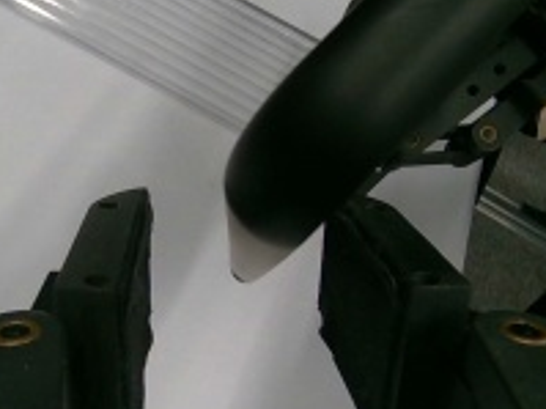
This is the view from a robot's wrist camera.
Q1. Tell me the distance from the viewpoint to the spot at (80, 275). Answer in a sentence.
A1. It's about 78 mm away.

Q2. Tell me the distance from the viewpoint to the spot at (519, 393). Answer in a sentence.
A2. It's about 67 mm away.

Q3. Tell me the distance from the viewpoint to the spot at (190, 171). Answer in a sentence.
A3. It's about 297 mm away.

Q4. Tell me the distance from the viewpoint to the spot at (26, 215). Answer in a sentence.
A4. It's about 249 mm away.

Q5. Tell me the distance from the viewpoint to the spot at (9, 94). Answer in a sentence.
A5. It's about 279 mm away.

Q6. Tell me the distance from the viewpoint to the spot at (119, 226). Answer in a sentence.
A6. It's about 93 mm away.

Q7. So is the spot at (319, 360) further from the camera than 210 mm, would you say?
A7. yes

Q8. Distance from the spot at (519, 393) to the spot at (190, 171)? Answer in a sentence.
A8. It's about 243 mm.

